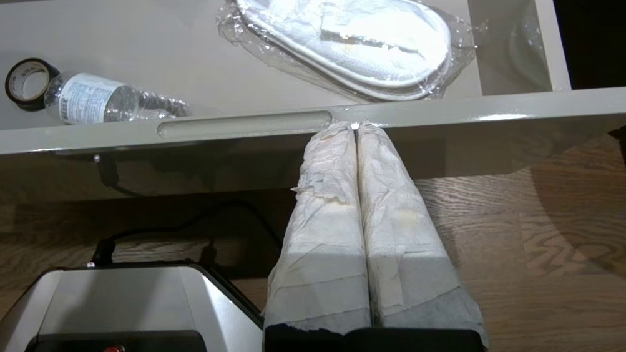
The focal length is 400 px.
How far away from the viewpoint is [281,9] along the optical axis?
494mm

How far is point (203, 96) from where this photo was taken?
509 millimetres

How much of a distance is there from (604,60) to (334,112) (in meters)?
0.899

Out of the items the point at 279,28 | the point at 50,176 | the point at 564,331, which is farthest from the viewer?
the point at 564,331

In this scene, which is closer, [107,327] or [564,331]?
[107,327]

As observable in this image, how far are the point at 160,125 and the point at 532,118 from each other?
260 mm

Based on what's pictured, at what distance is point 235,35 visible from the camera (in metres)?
0.522

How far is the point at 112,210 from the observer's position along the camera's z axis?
886mm

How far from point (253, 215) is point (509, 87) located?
0.586 meters

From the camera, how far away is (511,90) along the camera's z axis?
40.6cm

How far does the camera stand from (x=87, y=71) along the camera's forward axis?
0.525 meters

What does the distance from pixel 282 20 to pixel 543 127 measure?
12.96 inches

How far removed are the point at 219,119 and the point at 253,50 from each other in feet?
0.859

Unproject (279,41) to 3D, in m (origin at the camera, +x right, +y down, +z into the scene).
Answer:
(-0.042, -0.168, 0.499)

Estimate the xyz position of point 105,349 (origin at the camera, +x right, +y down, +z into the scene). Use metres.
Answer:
(-0.295, 0.248, 0.585)

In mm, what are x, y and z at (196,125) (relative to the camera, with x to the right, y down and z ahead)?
(-81, -35, 283)

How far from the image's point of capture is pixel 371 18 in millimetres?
463

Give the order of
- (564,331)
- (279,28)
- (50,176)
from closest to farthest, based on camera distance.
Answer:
1. (50,176)
2. (279,28)
3. (564,331)

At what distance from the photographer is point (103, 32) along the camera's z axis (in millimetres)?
535

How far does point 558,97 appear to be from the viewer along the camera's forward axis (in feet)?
0.897

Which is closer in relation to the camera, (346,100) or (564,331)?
(346,100)

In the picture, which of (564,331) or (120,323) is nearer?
(120,323)

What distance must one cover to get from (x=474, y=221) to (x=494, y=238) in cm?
5.1
